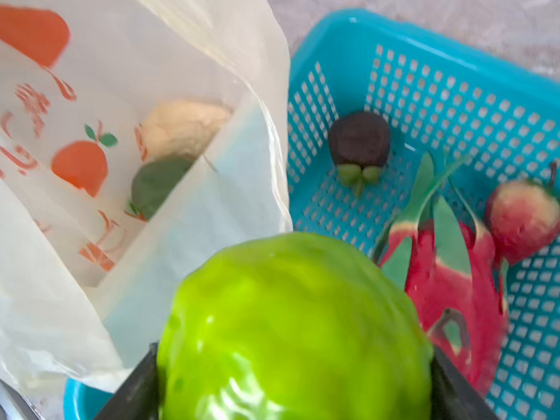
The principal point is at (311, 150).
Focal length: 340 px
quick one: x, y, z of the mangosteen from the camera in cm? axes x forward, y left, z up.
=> 29.9, -4.7, 1.7
